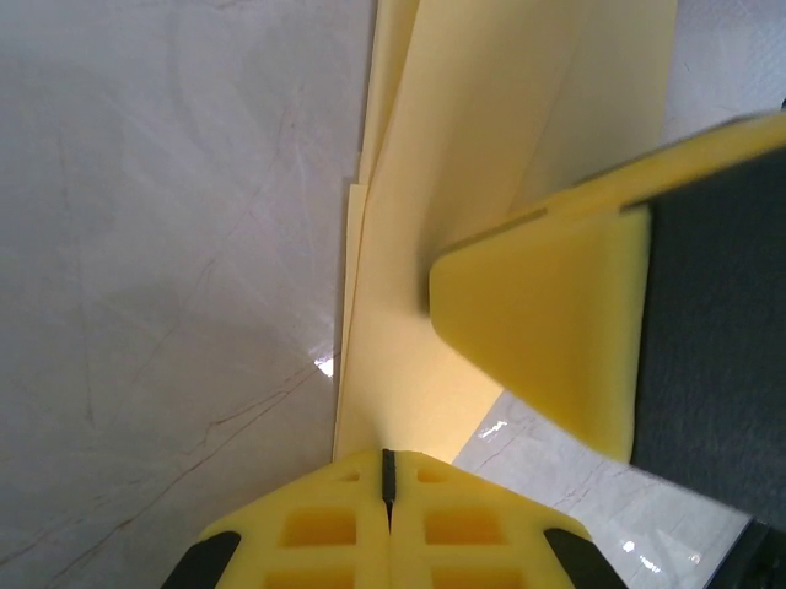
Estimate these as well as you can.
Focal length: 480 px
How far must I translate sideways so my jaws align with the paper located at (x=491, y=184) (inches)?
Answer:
Around 0.8 in right.
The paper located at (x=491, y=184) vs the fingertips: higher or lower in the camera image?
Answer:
The paper located at (x=491, y=184) is higher in the camera image.
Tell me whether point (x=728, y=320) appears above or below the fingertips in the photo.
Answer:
In the photo, point (x=728, y=320) is above the fingertips.
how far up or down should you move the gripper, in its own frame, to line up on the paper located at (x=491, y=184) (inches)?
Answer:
It's 2.0 in up in the gripper's frame.
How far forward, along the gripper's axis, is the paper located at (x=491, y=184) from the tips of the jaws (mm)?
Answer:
Approximately 28 mm.
